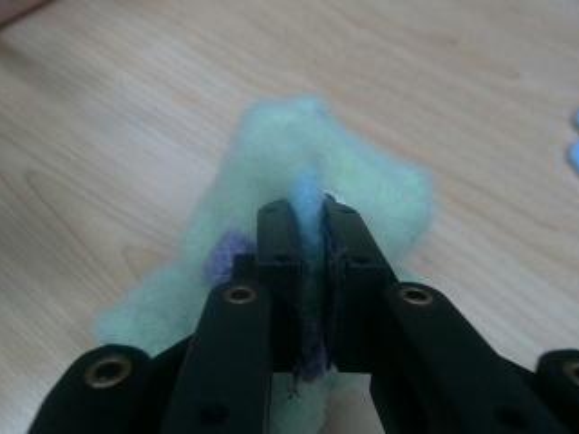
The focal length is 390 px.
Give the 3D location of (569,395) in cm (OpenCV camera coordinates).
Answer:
(3.7, 2.3, 5.4)

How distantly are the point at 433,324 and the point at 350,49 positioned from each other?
0.204 metres

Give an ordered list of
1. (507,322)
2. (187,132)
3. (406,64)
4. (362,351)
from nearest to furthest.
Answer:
(362,351) < (507,322) < (187,132) < (406,64)

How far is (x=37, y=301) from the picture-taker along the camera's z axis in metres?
0.140

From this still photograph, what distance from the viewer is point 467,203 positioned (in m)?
0.191

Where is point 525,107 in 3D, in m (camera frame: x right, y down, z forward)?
(0.133, -0.062, 0.229)

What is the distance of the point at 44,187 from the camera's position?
0.162 meters

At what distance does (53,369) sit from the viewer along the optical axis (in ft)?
0.429

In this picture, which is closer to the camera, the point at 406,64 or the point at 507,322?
the point at 507,322

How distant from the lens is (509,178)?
20.3 cm

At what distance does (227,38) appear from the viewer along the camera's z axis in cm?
22.2

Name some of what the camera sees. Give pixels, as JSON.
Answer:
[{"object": "fuzzy green fabric", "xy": [290, 154]}]

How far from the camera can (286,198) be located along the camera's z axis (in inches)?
4.25

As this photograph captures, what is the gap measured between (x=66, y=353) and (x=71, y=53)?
155 mm

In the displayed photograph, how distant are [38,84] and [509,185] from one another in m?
0.239

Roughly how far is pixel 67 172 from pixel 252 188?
10.3 cm

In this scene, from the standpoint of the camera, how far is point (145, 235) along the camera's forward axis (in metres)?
0.159
